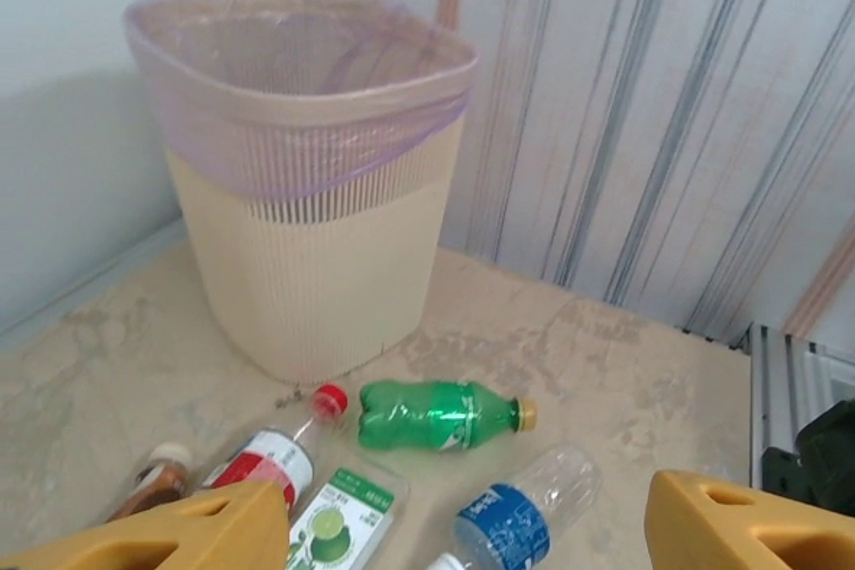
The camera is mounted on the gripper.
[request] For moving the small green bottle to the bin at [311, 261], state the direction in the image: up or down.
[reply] up
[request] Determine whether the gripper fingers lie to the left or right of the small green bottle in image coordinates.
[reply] right
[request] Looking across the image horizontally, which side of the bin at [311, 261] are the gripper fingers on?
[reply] right
